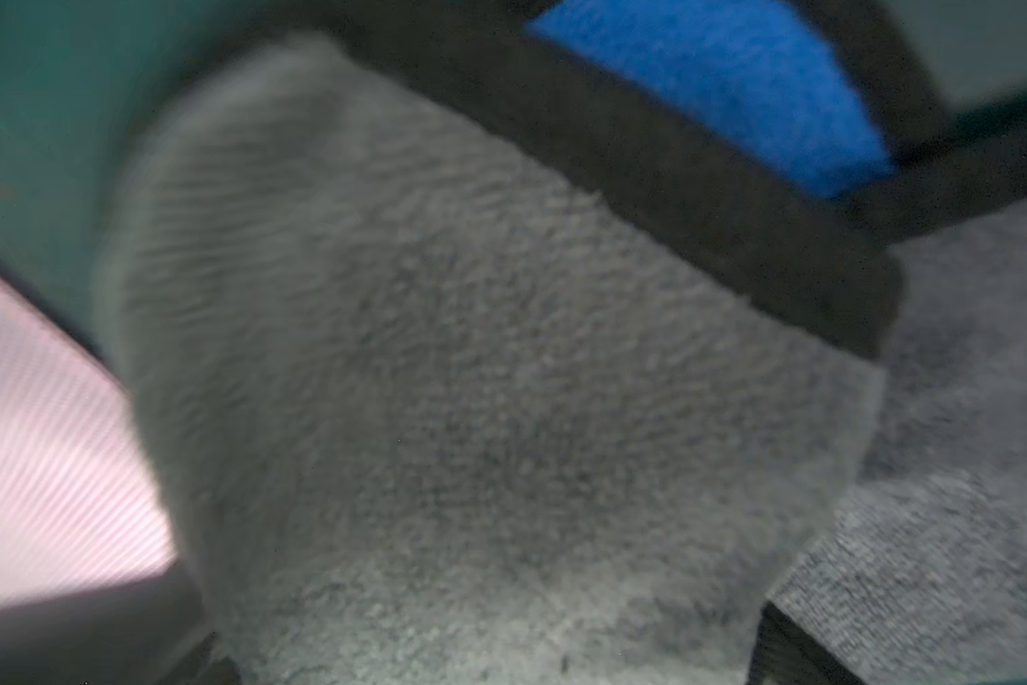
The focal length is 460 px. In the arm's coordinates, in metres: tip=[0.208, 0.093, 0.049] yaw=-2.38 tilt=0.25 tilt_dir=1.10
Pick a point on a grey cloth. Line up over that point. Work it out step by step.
Grey cloth: pixel (972, 577)
Spot straight below the gripper: (540, 473)
Offset right in the picture: about 0.111 m
Offset up in the picture: about -0.011 m
Picture right, in the arm's axes = (cos(yaw), sin(yaw)) = (cos(-2.38), sin(-2.38)) = (-0.724, -0.690)
Picture up, in the arm's axes = (-sin(yaw), cos(yaw)) = (0.690, -0.724)
Move = offset right * picture right + offset up * picture up = 0.111 * (-0.724, -0.690) + (-0.011) * (0.690, -0.724) = (-0.088, -0.069) m
New position = tip + move = (0.208, 0.093) + (-0.088, -0.069) = (0.120, 0.024) m
Distance to move = sqrt((-0.088)^2 + (-0.069)^2) = 0.112 m
Lined up before moving (within 0.02 m)? 0.112 >= 0.02, so no
